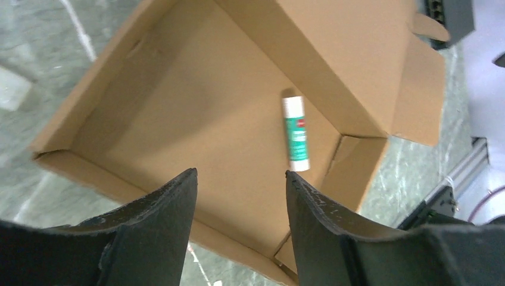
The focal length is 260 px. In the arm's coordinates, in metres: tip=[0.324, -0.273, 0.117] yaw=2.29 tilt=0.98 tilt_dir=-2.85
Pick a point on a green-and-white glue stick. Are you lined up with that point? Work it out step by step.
Green-and-white glue stick: pixel (293, 101)
Going straight down, the gripper lands at: (188, 160)
Offset right in the picture ≈ 0.105 m
Offset up in the picture ≈ 0.059 m
Picture right, in the arm's axes = (cos(yaw), sin(yaw)) = (cos(2.29), sin(2.29)) = (-0.659, 0.752)
Picture up, in the arm's axes = (-sin(yaw), cos(yaw)) = (-0.752, -0.659)
Move = offset right * picture right + offset up * picture up = 0.105 * (-0.659, 0.752) + 0.059 * (-0.752, -0.659) = (-0.114, 0.040) m
New position = tip + move = (0.324, -0.273) + (-0.114, 0.040) = (0.210, -0.233) m
Distance to move = sqrt((-0.114)^2 + 0.040^2) = 0.121 m
Lined up (within 0.02 m)? 0.121 >= 0.02, so no
